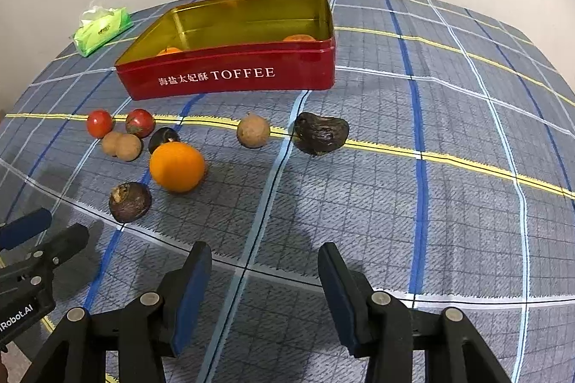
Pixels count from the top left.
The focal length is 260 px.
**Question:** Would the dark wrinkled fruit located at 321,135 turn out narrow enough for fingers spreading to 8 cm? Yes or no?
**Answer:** Yes

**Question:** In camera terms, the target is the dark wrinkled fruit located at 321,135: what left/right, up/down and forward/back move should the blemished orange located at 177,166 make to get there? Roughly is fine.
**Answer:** Right by 10 cm / up by 2 cm / back by 0 cm

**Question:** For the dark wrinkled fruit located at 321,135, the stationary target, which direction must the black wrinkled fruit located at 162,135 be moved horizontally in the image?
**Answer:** Right

